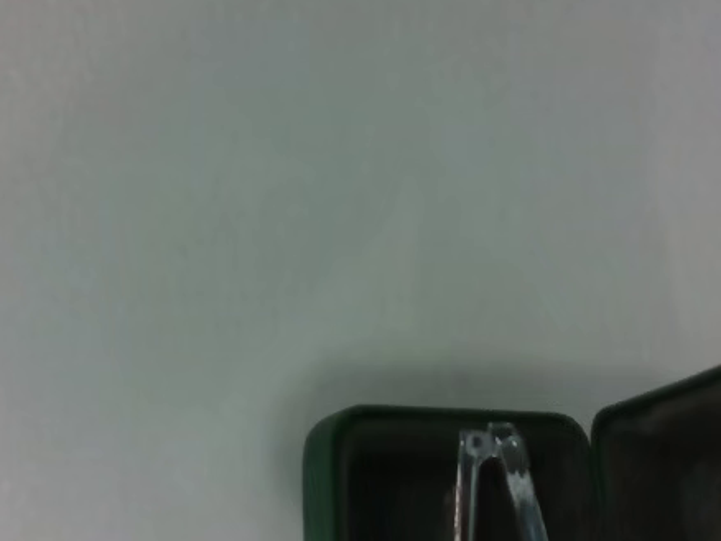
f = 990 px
<question>What's the camera's distance to the spot at (x=463, y=290)?</question>
<answer>approximately 23.5 centimetres</answer>
<question>How much farther than the spot at (x=15, y=175) is the spot at (x=568, y=359) from the camera?</question>
<answer>approximately 3.4 centimetres</answer>
<question>What's the distance from my viewpoint to the spot at (x=198, y=520)?</question>
<answer>approximately 19.7 centimetres</answer>
<question>How far does the spot at (x=76, y=117) lie from the point of view of this shot?</question>
<answer>approximately 21.4 centimetres</answer>
<question>Distance from the spot at (x=463, y=290) to the spot at (x=15, y=175)?</question>
<answer>approximately 10.3 centimetres</answer>
<question>What's the camera depth reading for the spot at (x=153, y=203)?</question>
<answer>approximately 21.4 centimetres</answer>
